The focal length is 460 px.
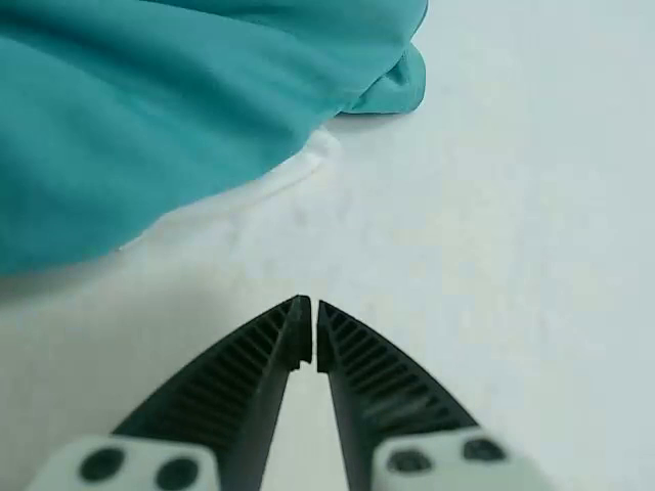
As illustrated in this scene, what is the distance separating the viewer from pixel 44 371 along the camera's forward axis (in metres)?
0.160

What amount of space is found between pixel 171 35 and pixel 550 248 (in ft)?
0.621

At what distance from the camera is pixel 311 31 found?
0.552ft

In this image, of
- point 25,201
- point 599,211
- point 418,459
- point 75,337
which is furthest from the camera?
point 599,211

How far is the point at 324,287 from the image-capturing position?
19.5 cm

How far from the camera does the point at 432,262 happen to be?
211mm

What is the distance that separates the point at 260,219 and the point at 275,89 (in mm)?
60

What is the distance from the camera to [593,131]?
0.273 m

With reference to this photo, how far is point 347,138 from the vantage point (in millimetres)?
236

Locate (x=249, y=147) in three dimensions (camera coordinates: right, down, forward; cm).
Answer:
(-3.3, -3.7, 17.2)

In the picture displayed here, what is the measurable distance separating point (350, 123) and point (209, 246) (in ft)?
0.329

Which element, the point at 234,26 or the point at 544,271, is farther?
the point at 544,271

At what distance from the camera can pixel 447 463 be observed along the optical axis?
7.3 cm

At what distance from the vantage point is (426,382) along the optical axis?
0.313ft

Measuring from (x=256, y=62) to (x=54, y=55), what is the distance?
6.1cm

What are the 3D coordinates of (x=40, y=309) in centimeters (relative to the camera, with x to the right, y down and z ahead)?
(-10.9, 2.3, 17.0)

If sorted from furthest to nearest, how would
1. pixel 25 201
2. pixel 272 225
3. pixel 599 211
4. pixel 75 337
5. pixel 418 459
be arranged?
pixel 599 211
pixel 272 225
pixel 75 337
pixel 25 201
pixel 418 459

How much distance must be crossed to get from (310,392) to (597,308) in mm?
141

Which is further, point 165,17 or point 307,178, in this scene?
point 307,178

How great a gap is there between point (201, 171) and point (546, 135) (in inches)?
7.81

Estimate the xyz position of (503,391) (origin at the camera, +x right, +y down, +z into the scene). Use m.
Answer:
(0.068, 0.059, 0.189)

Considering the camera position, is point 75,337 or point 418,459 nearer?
point 418,459

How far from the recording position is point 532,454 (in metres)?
0.180
